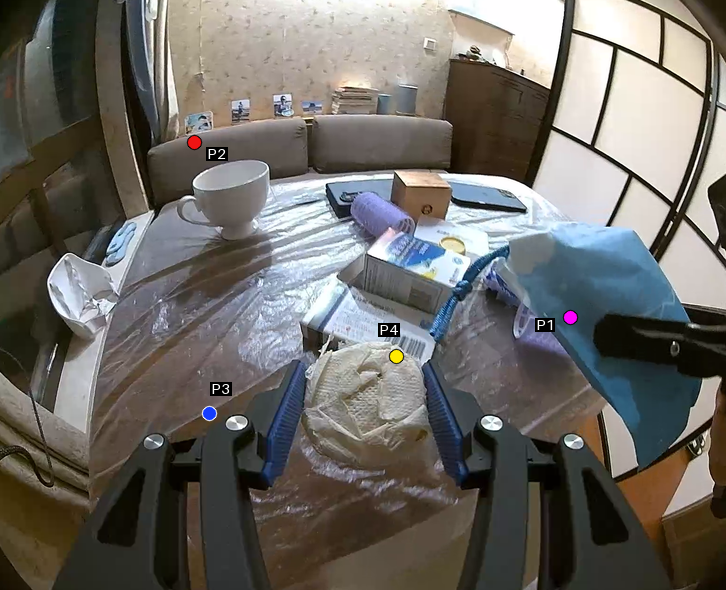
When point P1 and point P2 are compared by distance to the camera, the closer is point P1.
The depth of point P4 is 0.116 m.
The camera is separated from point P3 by 0.157 m.
